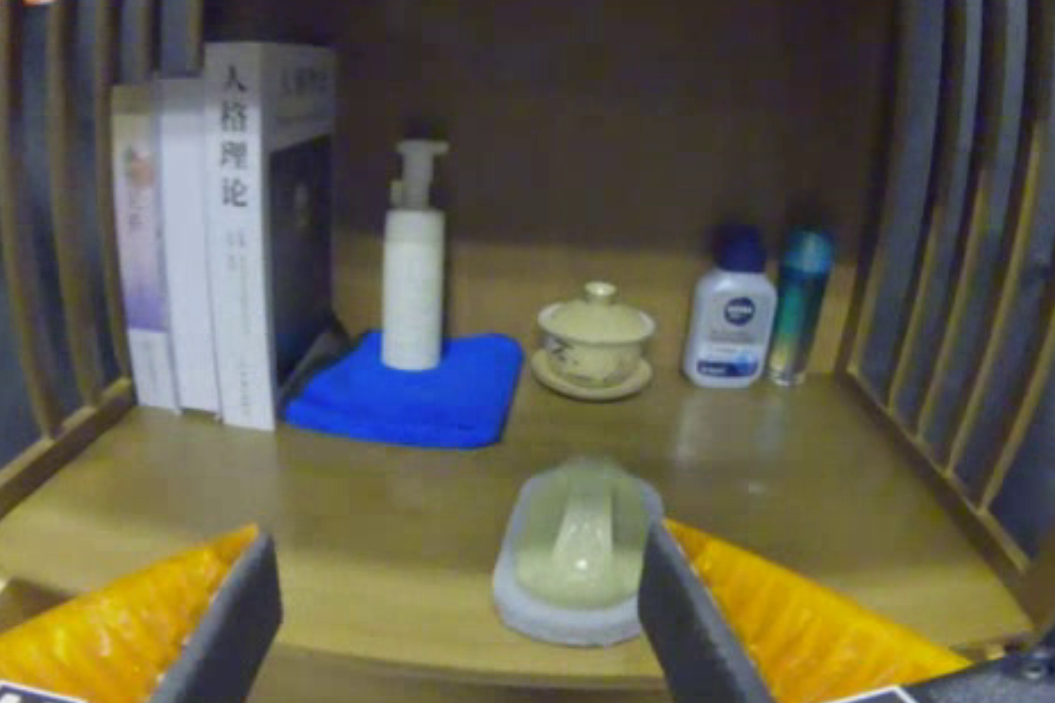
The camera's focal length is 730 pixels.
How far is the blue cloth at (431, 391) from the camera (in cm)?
47.7
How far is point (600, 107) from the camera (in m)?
0.513
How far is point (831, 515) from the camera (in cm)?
34.7
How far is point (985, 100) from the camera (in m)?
0.346
